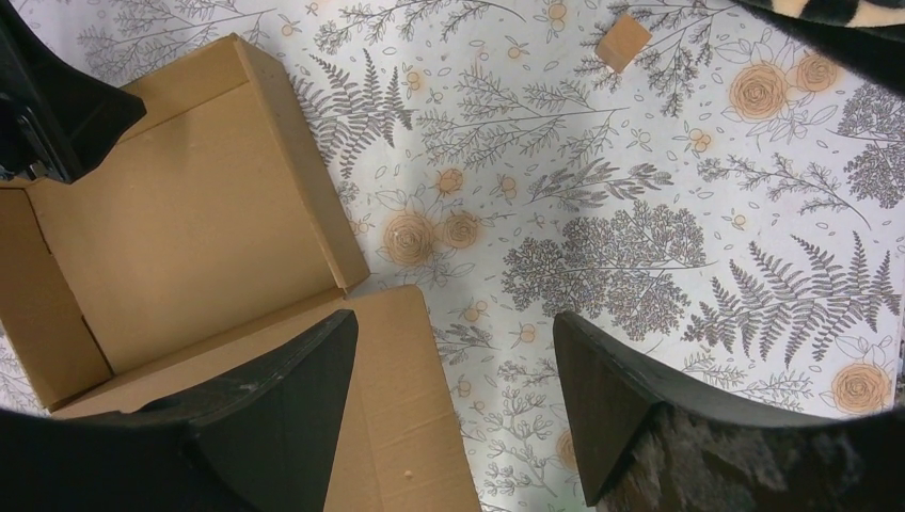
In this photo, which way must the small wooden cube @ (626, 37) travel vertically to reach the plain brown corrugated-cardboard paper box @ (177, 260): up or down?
Down

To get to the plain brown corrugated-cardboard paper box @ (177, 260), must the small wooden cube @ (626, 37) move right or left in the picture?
Left

